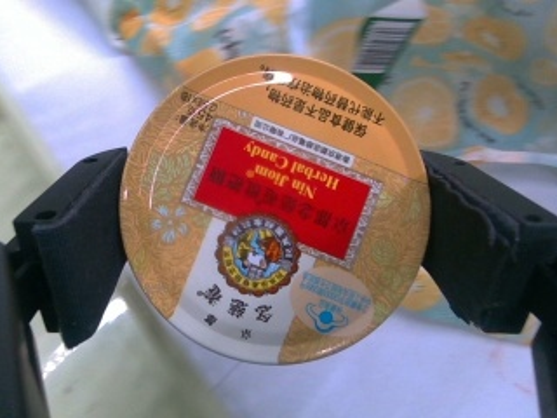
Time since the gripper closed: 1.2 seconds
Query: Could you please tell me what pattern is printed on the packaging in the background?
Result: Orange fruit slices on pale blue-green
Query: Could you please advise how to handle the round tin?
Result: Grip it gently by its sides
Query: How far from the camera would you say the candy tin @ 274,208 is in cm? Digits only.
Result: 7.9
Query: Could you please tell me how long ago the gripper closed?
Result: 1.2 seconds ago
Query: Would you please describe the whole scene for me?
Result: A round Nin Jiom Herbal Candy tin is held between two black gripper fingers, with its printed lid facing the camera and its text appearing upside down. Behind it is a pale surface, with blurry fruit-patterned packaging towards the top.
